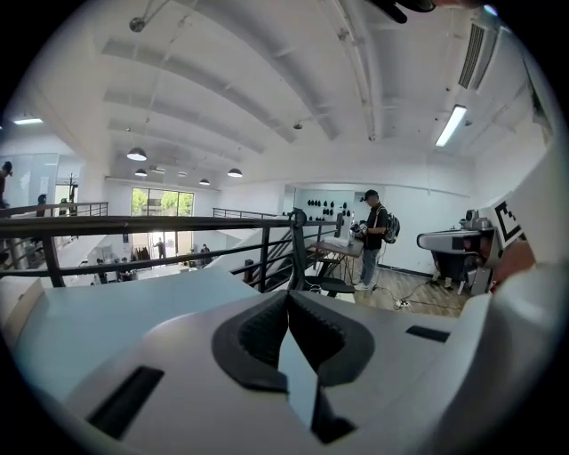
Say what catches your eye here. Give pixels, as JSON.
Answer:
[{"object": "person", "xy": [371, 235]}]

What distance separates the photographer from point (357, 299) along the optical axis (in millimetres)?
1663

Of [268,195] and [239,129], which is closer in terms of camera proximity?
[239,129]

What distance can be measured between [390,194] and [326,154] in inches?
85.23

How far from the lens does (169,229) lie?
0.555 meters

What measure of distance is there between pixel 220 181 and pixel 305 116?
18.816 ft

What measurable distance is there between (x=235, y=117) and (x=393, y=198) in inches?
187.37

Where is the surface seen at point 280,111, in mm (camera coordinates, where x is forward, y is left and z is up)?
(2791, 109, 2944)

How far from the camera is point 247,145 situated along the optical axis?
4401 mm

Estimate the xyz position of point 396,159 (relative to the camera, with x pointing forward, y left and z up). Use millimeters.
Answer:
(2581, -2819, 1703)

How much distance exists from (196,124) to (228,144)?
1.608m

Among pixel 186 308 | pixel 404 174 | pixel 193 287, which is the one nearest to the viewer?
pixel 186 308

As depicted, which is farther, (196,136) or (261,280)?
(196,136)

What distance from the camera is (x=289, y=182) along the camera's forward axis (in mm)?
4529

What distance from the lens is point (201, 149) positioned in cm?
425.1

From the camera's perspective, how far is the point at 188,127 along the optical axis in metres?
3.138

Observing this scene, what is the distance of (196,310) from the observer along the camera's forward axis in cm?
35.7

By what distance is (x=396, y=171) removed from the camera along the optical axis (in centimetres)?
263.0
